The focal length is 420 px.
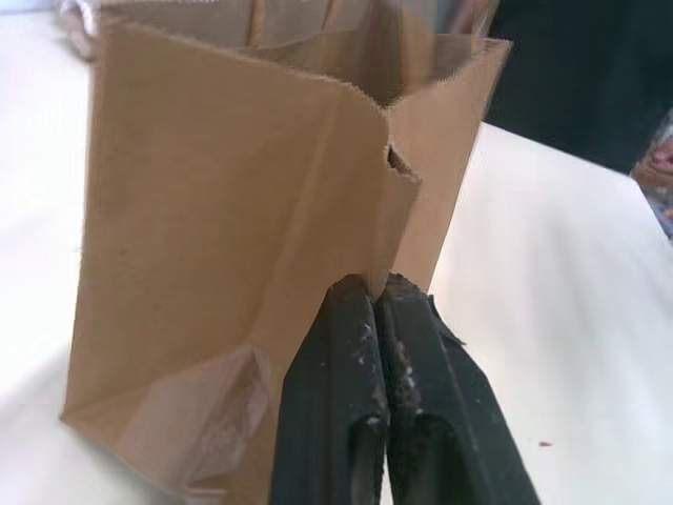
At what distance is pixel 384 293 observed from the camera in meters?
0.078

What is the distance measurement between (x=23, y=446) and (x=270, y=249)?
12.0 cm

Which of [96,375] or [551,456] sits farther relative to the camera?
[551,456]

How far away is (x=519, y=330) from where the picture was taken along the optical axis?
0.285m

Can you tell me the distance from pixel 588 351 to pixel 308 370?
287 mm

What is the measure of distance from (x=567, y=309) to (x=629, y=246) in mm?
168

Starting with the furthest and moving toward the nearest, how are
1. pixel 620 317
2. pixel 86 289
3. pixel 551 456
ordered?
1. pixel 620 317
2. pixel 551 456
3. pixel 86 289

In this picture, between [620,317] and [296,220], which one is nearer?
[296,220]

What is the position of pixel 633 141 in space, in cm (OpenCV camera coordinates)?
(60.9, -23.4, 84.0)

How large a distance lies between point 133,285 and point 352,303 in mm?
72

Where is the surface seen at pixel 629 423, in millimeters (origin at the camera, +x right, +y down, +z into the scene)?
(175, 100, 245)

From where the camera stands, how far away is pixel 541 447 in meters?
0.219

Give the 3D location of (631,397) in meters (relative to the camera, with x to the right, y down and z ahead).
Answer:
(0.188, 0.090, 0.261)

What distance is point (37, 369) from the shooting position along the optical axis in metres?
0.169

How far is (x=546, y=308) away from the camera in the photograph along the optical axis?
31.0cm

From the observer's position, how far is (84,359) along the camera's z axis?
0.424 feet

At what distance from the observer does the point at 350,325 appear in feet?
0.226

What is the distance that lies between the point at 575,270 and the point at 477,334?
0.149m

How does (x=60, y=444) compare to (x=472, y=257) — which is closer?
(x=60, y=444)

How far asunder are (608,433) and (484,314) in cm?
9.7

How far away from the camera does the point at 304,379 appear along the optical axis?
6.4 cm

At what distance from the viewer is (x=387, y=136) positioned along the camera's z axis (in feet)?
0.260

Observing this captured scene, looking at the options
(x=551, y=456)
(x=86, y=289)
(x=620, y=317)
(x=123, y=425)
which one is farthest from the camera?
(x=620, y=317)
